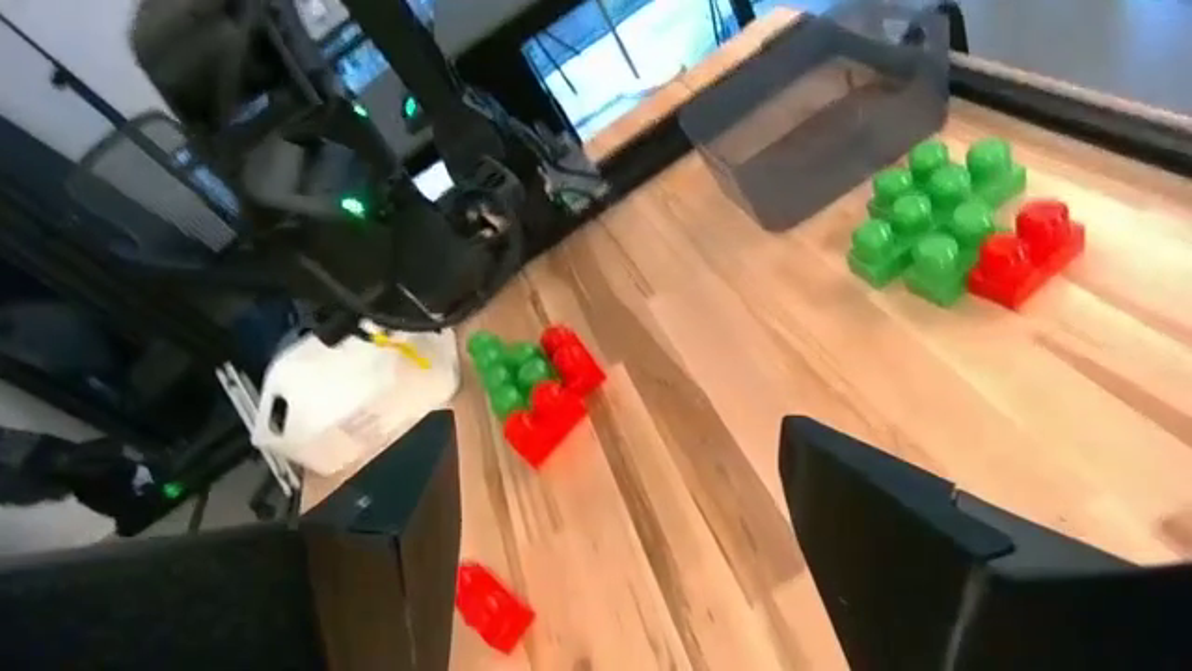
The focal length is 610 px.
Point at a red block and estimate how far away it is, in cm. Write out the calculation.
Location: (1029, 254)
Endpoints: (1006, 234), (1046, 281)
Apparent size = √((1046 - 1006)² + (281 - 234)²) = 62 px
Physical size ≈ 3.9 cm
Distance from the camera = focal length · physical size / apparent size = 610 · 3.9 / 62 = 38.4 cm
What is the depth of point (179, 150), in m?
2.318
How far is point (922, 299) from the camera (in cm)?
40.8
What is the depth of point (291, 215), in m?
0.295
